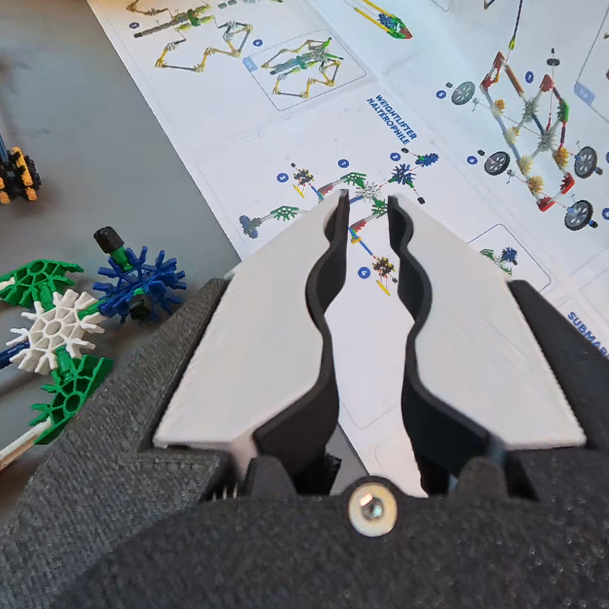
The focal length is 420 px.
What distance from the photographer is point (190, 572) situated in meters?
0.05

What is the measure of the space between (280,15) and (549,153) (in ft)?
0.73

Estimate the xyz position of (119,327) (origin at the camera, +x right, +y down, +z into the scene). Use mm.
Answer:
(-87, 8, 225)

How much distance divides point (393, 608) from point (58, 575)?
0.130 feet

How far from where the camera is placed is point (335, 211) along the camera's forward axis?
12.1cm

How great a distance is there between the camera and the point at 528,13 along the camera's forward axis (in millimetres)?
190

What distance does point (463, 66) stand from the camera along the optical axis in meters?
0.25

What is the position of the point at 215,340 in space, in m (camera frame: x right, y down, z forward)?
(-0.016, 0.006, 0.087)

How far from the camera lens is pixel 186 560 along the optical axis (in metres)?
0.06

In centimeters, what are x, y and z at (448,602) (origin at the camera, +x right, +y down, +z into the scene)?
(1.6, 3.1, 4.8)

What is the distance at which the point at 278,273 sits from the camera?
0.330 ft

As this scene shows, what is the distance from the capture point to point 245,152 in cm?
25.7

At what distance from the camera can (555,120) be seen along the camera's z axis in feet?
0.68

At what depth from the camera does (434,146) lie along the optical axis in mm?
249
